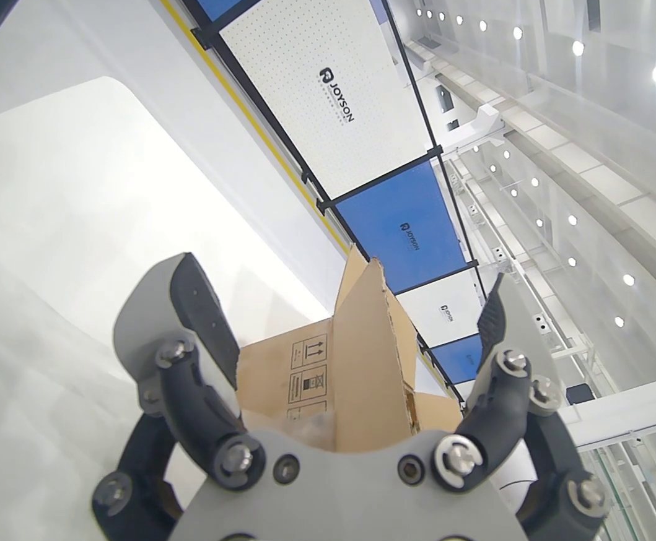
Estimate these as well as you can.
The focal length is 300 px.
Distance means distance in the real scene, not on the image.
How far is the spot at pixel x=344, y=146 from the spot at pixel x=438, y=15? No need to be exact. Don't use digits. seven hundred two centimetres
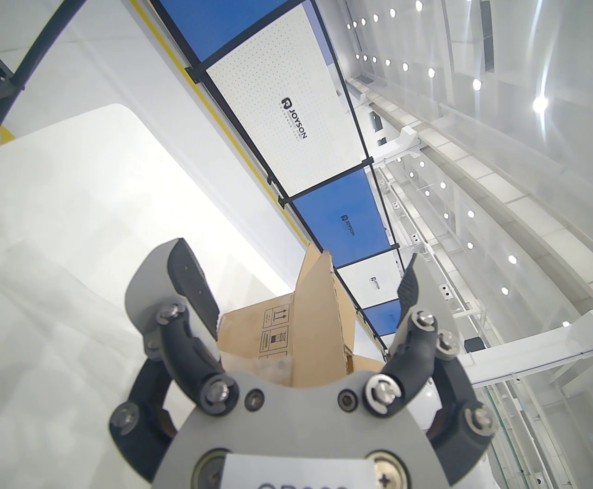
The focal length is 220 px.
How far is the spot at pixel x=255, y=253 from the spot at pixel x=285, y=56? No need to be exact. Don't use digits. one hundred ninety-eight centimetres
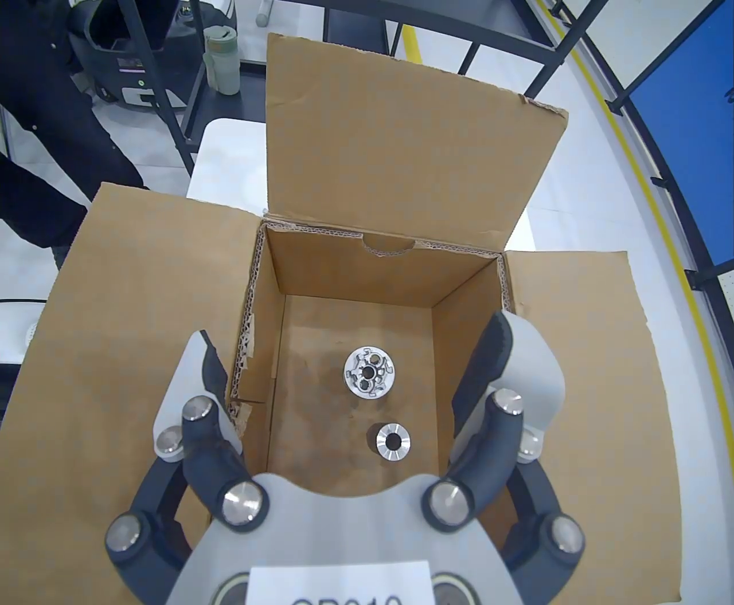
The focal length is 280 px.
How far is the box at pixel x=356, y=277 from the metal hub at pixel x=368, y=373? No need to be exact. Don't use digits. eleven centimetres
